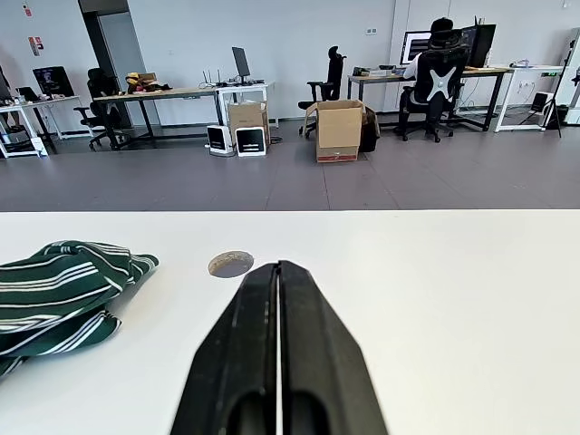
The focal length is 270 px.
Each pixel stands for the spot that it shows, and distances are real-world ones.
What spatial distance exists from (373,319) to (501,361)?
106 mm

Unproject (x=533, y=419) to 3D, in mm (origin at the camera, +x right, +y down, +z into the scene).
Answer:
(177, 132, 194)

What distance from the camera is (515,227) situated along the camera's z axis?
15.34 inches

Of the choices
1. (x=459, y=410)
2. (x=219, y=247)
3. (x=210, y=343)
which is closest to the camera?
(x=210, y=343)

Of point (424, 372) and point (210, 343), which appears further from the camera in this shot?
point (424, 372)

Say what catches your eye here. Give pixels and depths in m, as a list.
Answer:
- small grey round disc (231, 263): 0.368 m
- T-shirt (54, 294): 0.277 m

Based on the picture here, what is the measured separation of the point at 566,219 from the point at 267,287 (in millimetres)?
528

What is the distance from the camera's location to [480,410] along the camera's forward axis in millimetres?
200

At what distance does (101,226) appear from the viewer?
48.2 centimetres

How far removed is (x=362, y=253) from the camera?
0.359 m

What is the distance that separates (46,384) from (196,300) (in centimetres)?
14.1

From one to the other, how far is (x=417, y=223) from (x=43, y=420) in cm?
46.6

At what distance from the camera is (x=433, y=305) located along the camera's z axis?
28.2 cm

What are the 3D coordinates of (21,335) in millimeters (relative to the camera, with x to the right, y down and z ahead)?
(-234, 87, 237)

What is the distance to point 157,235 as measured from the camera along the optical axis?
0.434 metres

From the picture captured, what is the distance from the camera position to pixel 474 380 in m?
0.219

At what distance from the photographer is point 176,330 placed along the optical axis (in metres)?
0.276

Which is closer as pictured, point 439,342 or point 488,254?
point 439,342
